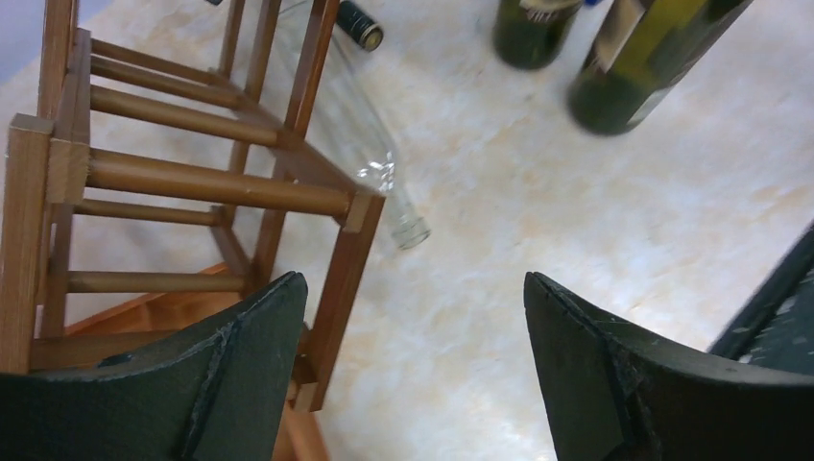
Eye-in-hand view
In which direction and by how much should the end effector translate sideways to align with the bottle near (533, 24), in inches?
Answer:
4.0 inches to the right
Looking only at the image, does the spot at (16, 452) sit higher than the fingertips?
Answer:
no
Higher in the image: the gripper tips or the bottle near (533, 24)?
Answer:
the bottle near (533, 24)
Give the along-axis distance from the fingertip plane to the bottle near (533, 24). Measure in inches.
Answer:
approximately 11.2 inches
